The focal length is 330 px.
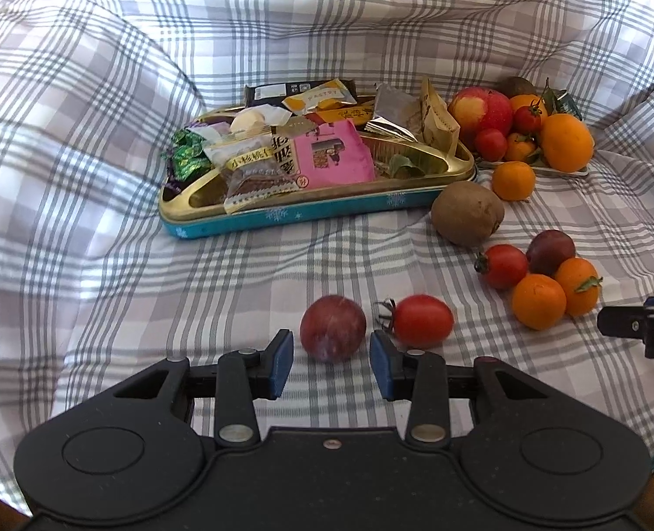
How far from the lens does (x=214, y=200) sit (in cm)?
27.8

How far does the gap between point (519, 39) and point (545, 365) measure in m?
0.407

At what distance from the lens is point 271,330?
0.208 m

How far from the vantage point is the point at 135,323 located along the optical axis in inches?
8.50

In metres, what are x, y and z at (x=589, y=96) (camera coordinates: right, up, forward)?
(0.393, 0.254, 0.316)

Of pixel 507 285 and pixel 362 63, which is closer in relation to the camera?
pixel 507 285

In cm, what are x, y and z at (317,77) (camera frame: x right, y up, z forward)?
(-1.3, 25.0, 38.0)

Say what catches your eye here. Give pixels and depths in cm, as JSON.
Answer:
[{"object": "small red tomato", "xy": [422, 320], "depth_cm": 18.0}, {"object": "dark plum", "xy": [333, 334], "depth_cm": 17.7}, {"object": "checked cloth", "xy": [112, 261], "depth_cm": 25.7}]

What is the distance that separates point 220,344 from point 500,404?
178 mm

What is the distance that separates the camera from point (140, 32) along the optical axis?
0.282 metres

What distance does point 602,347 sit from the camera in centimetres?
17.2

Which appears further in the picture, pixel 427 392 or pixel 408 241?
pixel 408 241

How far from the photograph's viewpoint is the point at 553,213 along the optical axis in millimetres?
266

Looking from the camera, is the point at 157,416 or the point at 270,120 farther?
the point at 270,120

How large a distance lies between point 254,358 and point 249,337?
0.106 m

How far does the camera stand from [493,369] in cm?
8.5

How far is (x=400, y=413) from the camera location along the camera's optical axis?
16.8cm

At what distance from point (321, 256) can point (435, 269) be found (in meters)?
0.086
